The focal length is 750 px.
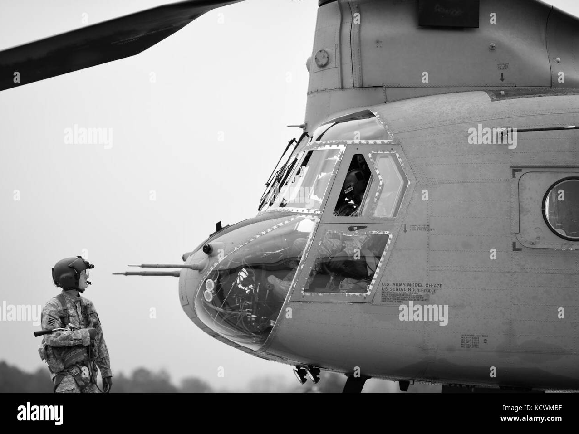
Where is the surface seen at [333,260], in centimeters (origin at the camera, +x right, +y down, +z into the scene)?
(36, 35, 611)

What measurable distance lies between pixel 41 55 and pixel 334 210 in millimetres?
2798

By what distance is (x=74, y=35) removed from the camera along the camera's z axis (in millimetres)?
6391

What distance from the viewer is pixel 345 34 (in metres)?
7.27

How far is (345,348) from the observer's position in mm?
6129

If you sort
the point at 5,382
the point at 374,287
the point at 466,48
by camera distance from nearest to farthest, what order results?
the point at 374,287 → the point at 466,48 → the point at 5,382

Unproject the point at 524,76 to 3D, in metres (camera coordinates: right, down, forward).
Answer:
(2.21, -1.32, 7.09)

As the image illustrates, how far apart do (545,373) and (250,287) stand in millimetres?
2486

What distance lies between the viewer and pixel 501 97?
6695 mm

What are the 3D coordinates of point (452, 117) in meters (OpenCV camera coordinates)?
(1.38, -0.85, 6.41)

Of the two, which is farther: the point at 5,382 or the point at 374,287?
the point at 5,382

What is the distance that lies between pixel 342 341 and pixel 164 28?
3.18 metres

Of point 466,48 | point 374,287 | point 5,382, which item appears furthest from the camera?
point 5,382

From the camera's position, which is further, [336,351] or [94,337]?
[94,337]

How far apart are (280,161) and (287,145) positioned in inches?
7.8

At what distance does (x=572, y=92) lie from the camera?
6.95 meters

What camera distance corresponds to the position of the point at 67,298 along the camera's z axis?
739 cm

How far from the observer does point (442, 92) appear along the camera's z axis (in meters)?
7.09

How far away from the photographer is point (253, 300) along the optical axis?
6.20m

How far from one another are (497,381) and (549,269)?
1.02 meters

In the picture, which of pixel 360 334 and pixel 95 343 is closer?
pixel 360 334

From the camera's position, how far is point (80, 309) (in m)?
7.48

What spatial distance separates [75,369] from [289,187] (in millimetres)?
2715
